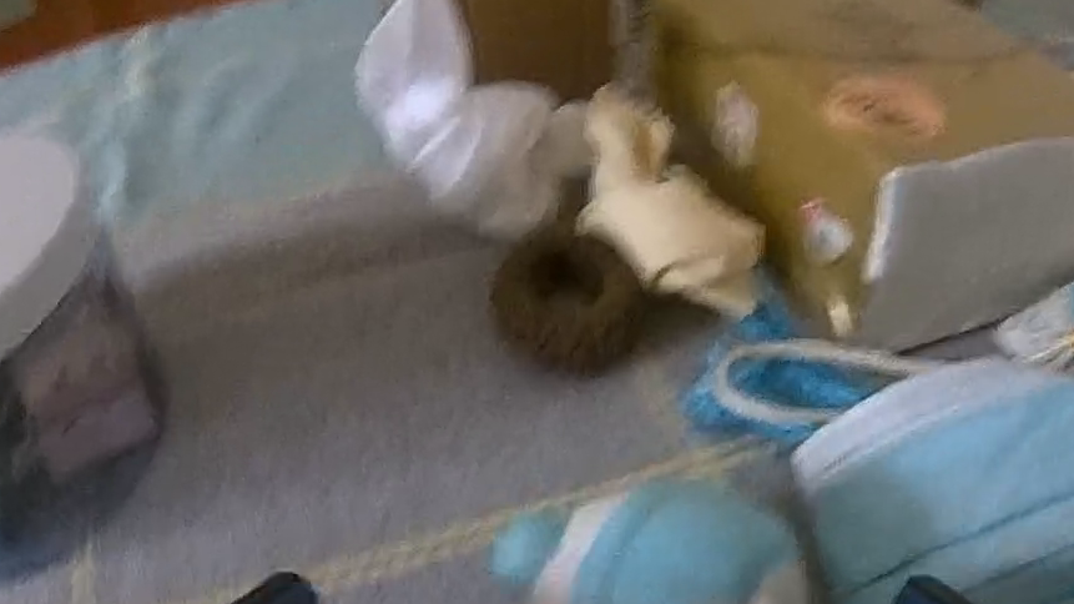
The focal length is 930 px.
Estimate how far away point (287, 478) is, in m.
0.209
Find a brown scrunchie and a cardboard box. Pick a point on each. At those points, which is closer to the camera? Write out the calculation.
Brown scrunchie: at (568, 300), depth ≈ 24.7 cm
Cardboard box: at (928, 176), depth ≈ 19.8 cm
Comparison: 19.8 < 24.7
Closer to the camera: cardboard box
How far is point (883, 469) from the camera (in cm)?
17.7
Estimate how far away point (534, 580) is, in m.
0.147
